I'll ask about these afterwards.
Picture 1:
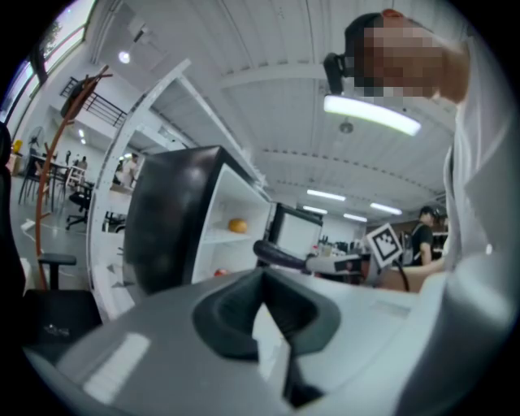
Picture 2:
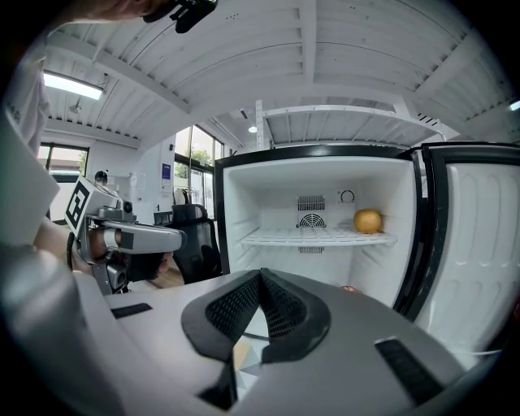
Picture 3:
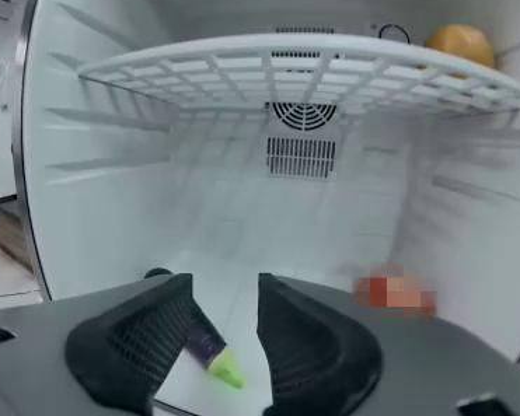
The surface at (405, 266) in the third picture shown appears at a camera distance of 264 mm.
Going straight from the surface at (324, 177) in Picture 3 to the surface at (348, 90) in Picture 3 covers 128 mm.
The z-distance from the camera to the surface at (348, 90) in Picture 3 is 159 mm.
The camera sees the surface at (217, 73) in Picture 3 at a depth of 129 mm.
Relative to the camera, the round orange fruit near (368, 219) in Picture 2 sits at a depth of 222 mm.
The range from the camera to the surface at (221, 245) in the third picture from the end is 564 mm.
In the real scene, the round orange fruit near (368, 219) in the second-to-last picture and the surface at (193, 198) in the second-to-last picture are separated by 4785 mm, point to point.
